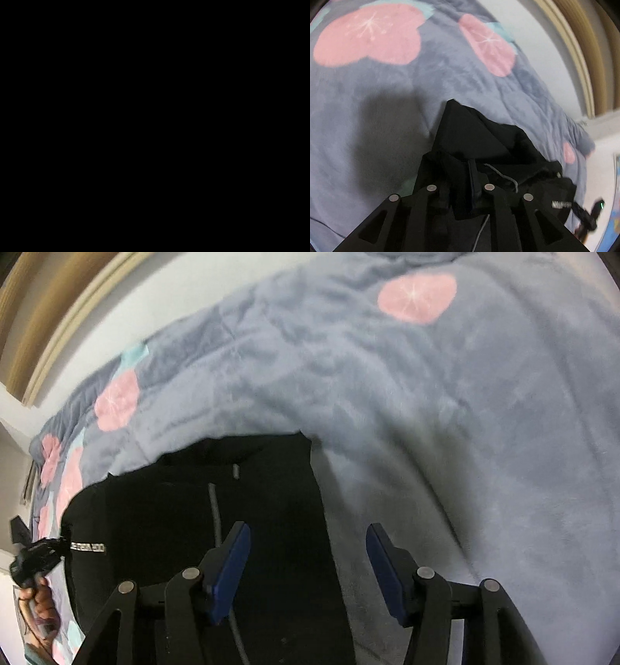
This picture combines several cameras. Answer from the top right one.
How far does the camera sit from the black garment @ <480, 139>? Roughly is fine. 7 inches
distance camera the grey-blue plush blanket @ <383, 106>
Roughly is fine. 5 inches
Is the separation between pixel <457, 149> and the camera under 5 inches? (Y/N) N
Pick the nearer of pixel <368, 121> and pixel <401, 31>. pixel <368, 121>
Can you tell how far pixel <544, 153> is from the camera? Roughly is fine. 14 inches
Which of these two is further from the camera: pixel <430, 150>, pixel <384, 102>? pixel <430, 150>
